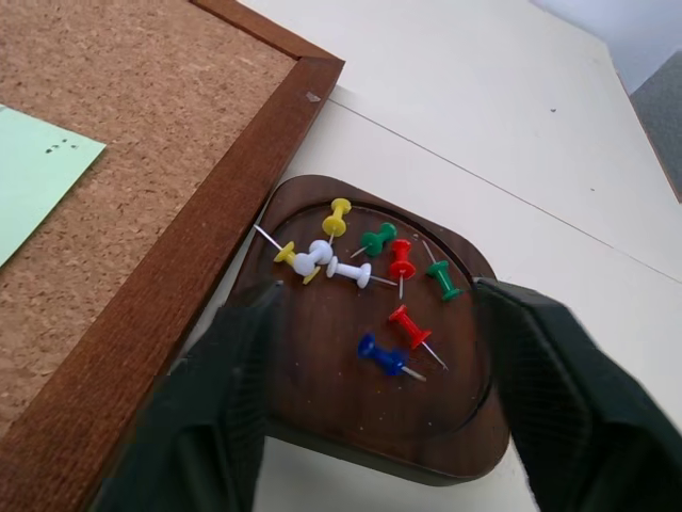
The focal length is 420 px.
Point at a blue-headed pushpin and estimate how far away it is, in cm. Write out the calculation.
Location: (391, 362)
Endpoints: (360, 342), (424, 381)
Apparent size = √((424 - 360)² + (381 - 342)²) = 75 px
Real size ≈ 2.3 cm
Distance from the camera = focal length · real size / apparent size = 420 · 2.3 / 75 = 12.9 cm
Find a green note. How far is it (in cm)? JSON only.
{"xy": [44, 157], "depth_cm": 11.1}
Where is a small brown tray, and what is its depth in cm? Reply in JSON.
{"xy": [437, 431], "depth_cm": 11.7}
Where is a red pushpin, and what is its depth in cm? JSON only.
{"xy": [401, 269], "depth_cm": 14.6}
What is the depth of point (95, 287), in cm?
9.8
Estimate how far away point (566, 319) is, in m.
0.07
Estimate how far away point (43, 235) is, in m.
0.10
